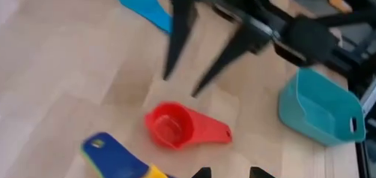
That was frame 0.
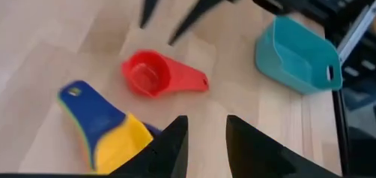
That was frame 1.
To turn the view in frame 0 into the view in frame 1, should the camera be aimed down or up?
down
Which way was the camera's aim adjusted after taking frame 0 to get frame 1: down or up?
down
